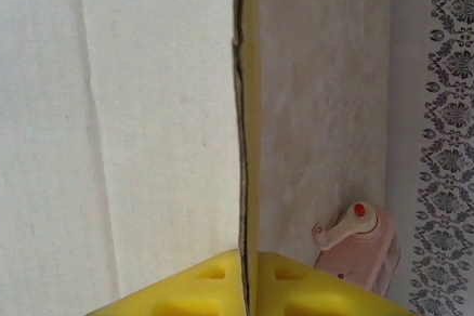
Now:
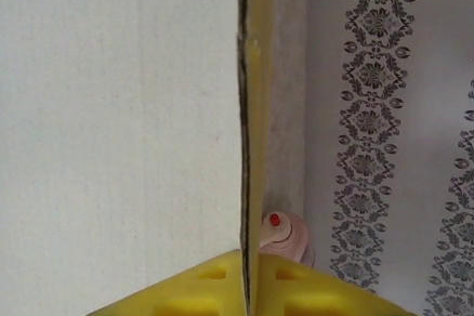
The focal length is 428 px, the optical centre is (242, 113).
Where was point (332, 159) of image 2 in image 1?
[416, 154]
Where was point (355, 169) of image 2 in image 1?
[441, 165]
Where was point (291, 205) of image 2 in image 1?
[373, 200]
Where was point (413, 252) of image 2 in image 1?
out of view
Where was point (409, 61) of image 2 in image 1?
out of view
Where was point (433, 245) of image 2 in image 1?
out of view
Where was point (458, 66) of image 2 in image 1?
out of view
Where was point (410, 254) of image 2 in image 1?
out of view
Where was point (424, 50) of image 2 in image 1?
out of view
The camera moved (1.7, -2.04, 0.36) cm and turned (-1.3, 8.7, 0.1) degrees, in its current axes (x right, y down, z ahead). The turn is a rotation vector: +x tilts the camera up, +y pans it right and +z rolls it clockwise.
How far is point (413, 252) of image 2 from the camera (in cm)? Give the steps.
Match in image 1: out of view, so can't triangulate
Depth ≈ 54.5 cm
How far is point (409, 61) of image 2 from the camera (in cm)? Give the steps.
Match in image 1: out of view, so can't triangulate
Depth ≈ 45.0 cm
